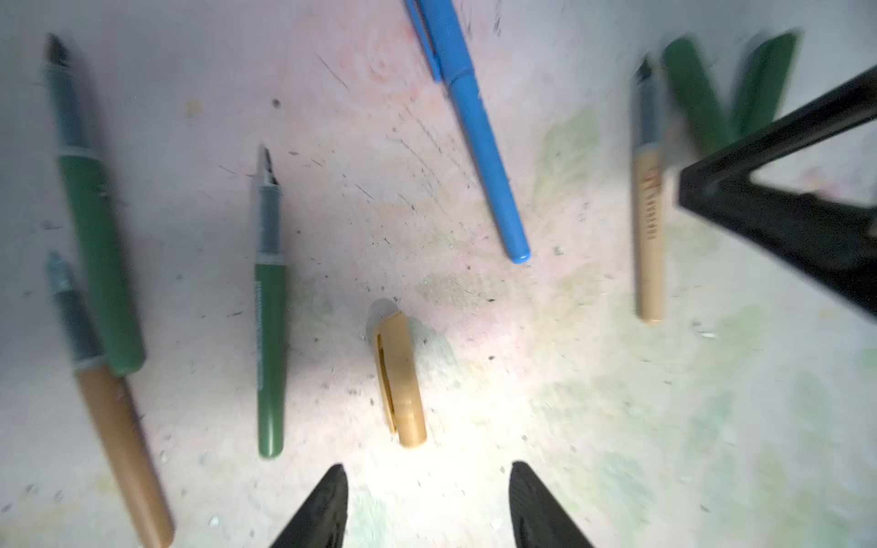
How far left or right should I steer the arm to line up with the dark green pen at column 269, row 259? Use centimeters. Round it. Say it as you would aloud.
left by six centimetres
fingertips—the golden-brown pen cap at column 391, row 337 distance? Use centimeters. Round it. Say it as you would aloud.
five centimetres
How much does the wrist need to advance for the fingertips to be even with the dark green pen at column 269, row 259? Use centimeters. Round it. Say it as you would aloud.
five centimetres
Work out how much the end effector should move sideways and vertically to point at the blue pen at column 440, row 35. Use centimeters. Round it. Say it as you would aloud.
right by zero centimetres; up by twelve centimetres
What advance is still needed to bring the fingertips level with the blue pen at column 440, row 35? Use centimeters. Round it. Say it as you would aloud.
nine centimetres
